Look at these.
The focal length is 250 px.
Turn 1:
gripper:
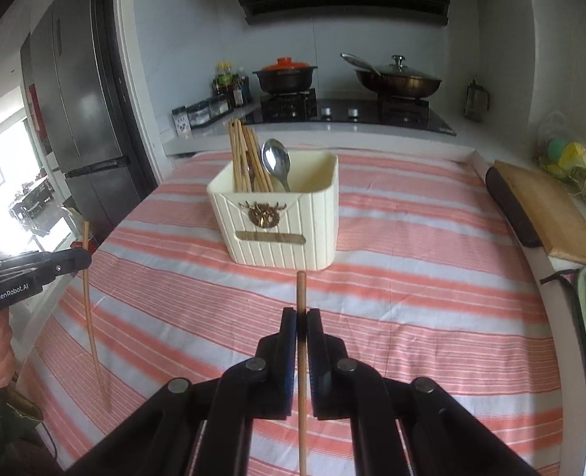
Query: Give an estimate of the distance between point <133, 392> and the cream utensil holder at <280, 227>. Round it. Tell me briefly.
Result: Around 0.29 m.
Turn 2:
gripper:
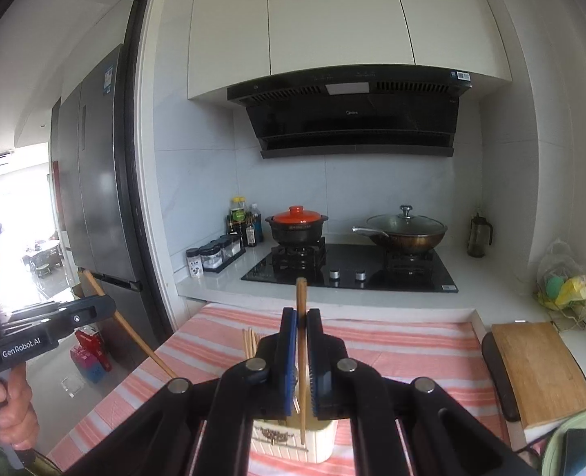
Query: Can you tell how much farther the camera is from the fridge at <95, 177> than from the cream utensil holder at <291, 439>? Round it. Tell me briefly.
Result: 0.57 m, approximately.
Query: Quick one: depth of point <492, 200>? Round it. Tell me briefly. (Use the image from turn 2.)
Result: Looks like 0.83 m.
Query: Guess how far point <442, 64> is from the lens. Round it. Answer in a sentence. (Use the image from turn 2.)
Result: I'd estimate 0.57 m.
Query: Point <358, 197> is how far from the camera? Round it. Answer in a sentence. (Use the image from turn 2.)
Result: It's 1.17 m away.
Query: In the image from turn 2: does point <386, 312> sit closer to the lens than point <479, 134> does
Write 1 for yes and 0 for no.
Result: 1
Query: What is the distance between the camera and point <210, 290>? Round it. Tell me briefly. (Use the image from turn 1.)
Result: Depth: 0.34 m.
